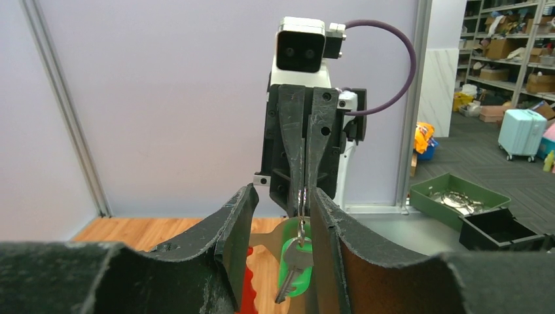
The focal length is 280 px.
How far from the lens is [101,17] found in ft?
2.49

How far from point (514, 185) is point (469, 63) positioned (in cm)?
395.9

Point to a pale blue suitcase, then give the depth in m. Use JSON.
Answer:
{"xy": [521, 131], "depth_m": 2.982}

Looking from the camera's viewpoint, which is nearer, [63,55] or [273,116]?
[273,116]

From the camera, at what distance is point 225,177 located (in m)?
0.93

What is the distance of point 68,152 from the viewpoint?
87.0cm

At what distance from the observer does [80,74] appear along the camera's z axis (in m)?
0.82

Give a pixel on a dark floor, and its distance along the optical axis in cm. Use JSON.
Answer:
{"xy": [458, 147], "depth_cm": 351.2}

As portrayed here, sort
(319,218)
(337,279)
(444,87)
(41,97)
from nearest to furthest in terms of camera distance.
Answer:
(337,279) → (319,218) → (41,97) → (444,87)

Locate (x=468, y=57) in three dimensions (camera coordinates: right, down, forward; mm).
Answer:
(3694, -2034, 5547)

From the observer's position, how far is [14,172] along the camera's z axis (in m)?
0.70

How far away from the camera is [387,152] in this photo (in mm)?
847

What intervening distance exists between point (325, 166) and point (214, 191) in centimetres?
75.4

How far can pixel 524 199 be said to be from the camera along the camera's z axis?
2.37 metres

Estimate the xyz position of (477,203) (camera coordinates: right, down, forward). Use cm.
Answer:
(60.1, 13.6, 86.4)

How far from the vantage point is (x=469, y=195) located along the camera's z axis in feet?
2.93

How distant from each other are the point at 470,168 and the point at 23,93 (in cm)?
348.0

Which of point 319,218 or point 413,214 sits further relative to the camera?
point 413,214

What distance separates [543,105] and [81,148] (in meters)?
4.75
